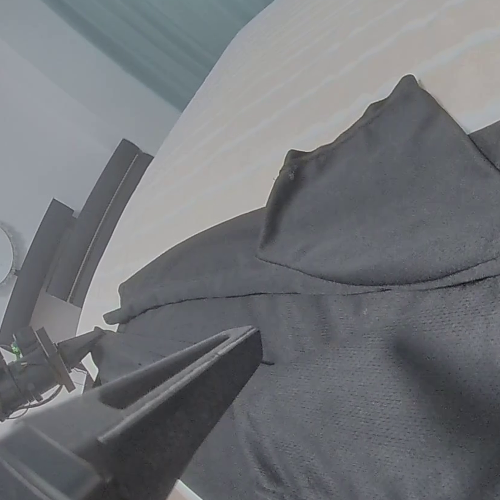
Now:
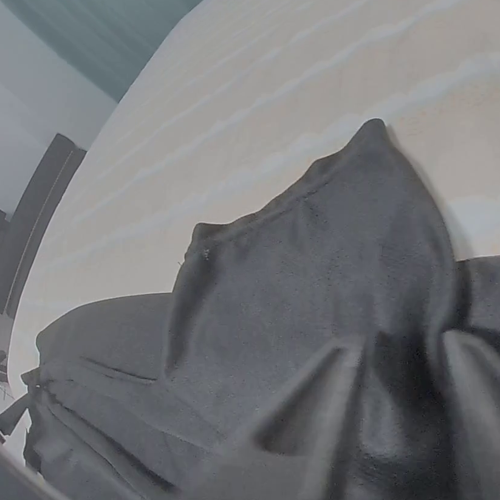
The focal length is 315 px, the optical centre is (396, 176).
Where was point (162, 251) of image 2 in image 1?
[253, 189]
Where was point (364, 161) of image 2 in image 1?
[403, 99]
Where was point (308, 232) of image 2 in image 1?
[368, 144]
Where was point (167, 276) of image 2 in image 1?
[258, 202]
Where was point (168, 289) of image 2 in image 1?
[259, 204]
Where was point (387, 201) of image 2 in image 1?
[416, 117]
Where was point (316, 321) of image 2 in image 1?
[372, 188]
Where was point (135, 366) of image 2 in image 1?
[228, 267]
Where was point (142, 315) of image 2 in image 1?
[236, 232]
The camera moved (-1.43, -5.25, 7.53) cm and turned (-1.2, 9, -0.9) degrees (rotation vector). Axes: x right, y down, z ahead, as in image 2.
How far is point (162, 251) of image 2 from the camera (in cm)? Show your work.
In image 1: (253, 189)
Lens distortion: too large to triangulate
Depth by eye ~ 20.2 cm
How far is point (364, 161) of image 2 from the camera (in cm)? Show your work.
In image 1: (403, 99)
Lens distortion: small
With the camera's turn undone = (403, 99) rotated by (1.2, -9, 0.9) degrees = (354, 91)
Parallax in y = 91 - 161 = -70 px
Pixels from centre = 91 - 176 = -85 px
Depth = (focal length * move down - pixels from centre * move ahead) / parallax = (315 * (-5.25) - (-85) * 7.53) / (-70) = (-1653.75 - (-640.05)) / (-70) = -1013.7 / (-70) = 14.5 cm
